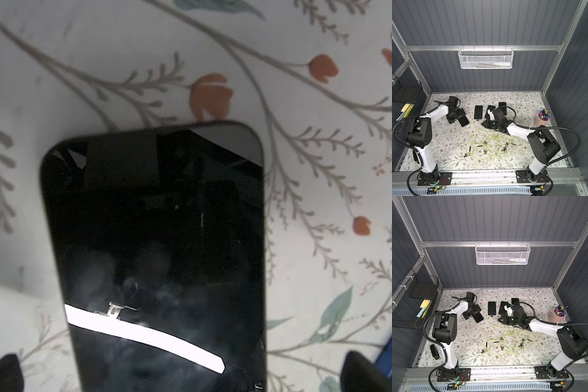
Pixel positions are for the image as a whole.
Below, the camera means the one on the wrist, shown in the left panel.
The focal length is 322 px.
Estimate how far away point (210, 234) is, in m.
0.11
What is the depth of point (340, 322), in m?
0.14
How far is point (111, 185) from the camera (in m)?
0.10
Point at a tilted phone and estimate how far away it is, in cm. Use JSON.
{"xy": [157, 272], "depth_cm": 11.3}
